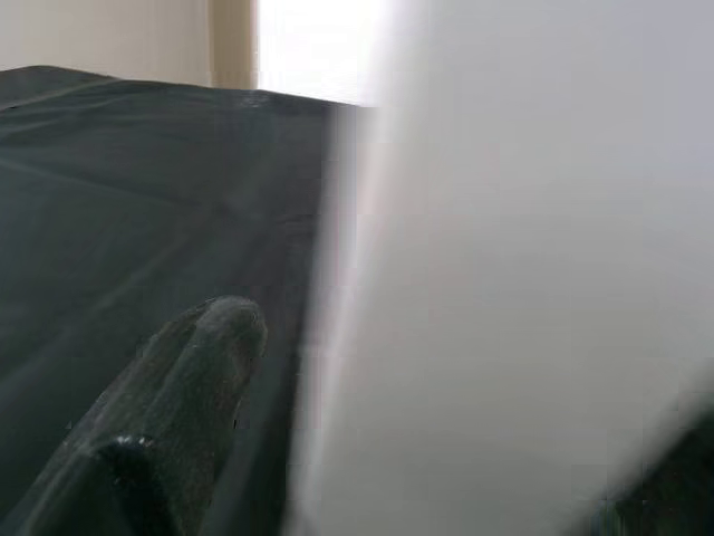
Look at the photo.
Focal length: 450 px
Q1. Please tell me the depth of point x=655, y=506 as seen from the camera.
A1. about 69 mm

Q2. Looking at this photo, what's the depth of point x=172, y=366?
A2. about 67 mm

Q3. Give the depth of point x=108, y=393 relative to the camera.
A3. about 65 mm

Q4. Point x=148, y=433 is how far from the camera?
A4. about 59 mm

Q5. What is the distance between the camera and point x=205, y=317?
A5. about 79 mm

